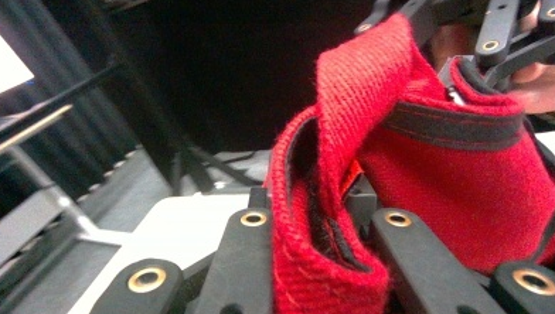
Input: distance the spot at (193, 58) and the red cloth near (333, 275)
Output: Best guess: 1.45 m.
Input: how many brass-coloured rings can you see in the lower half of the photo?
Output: there are four brass-coloured rings in the lower half.
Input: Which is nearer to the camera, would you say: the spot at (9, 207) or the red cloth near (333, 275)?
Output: The red cloth near (333, 275) is nearer the lens.
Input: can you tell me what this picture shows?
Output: a red fabric item with dark trim is up close among black parts with brass-coloured rings, with a white surface and a dark background behind it.
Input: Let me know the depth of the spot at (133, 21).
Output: Its depth is about 1.31 m.
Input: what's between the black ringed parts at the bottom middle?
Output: the red fabric
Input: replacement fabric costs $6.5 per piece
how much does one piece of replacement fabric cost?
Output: one piece of replacement fabric costs $6.5.
